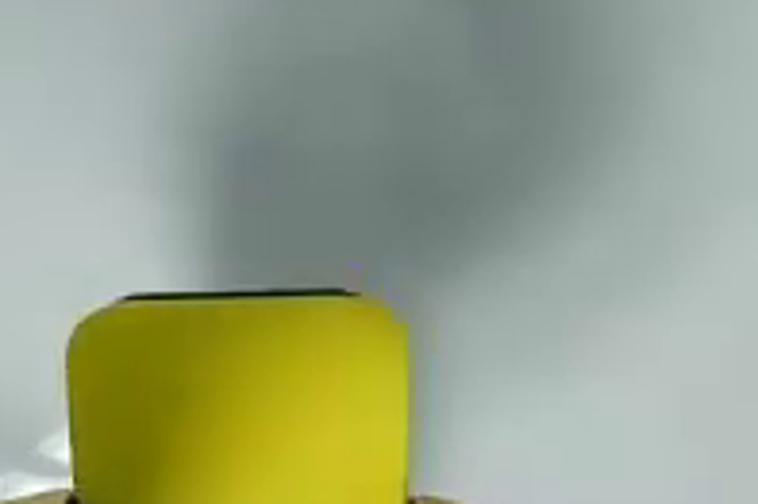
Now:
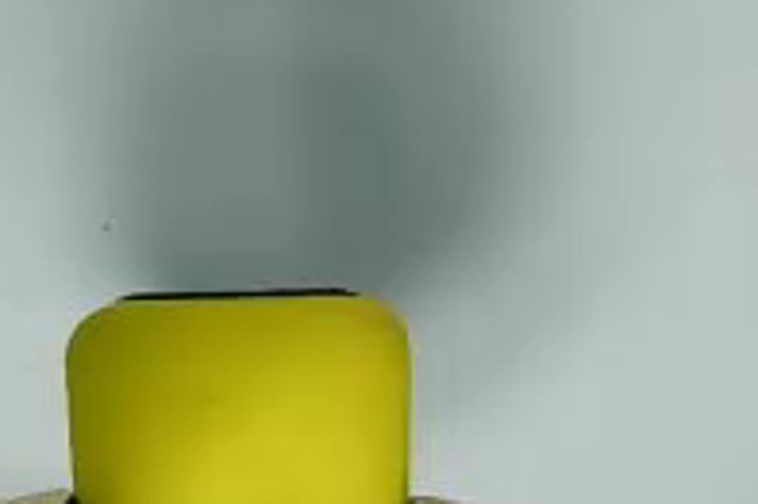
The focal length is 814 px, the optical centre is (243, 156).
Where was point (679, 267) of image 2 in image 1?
[474, 330]
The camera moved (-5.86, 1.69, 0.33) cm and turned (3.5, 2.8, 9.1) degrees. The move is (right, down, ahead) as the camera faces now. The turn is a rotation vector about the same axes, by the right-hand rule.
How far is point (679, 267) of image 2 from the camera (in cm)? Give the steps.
Match in image 1: (474, 330)
Lens distortion: too large to triangulate
Estimated depth ≈ 18.9 cm
